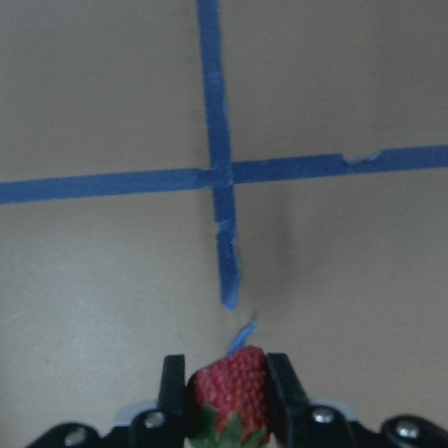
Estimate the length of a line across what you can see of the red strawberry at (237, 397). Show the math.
Physical size ≈ 2.4 cm
Edges: (191, 399), (265, 396)
Apparent size = √((265 − 191)² + (399 − 396)²) = 74 px
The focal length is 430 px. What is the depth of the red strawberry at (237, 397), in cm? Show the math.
Depth = focal length × physical size / apparent size = 430 × 2.4 / 74 = 13.9 cm
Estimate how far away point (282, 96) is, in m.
0.19
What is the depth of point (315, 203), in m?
0.20
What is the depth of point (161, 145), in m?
0.19
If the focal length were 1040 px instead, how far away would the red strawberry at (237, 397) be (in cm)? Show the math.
Depth = focal length × physical size / apparent size = 1040 × 2.4 / 74 = 33.7 cm
